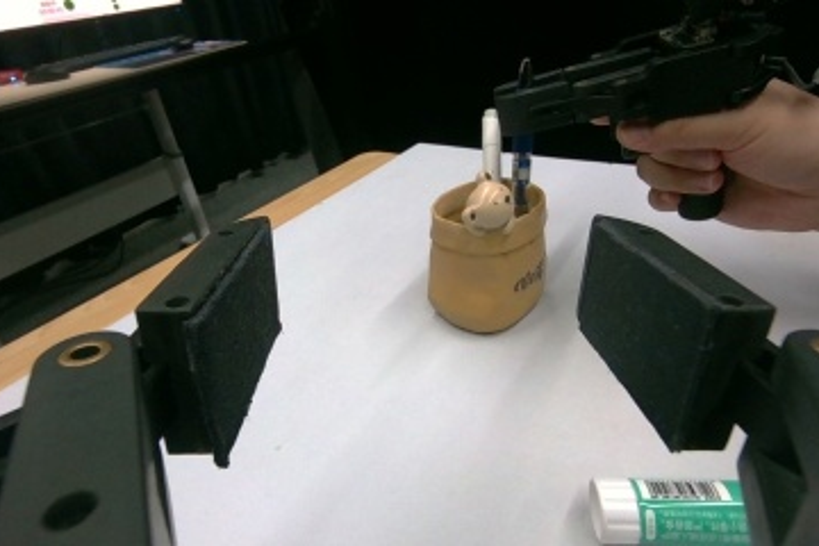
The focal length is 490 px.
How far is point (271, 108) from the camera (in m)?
2.652
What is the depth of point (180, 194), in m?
1.816
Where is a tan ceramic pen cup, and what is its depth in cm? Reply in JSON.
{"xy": [487, 267], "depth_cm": 30.1}
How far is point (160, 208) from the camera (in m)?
2.296
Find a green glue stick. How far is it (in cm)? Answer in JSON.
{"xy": [685, 513], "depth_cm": 18.8}
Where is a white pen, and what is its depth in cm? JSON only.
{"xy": [490, 121], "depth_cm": 29.7}
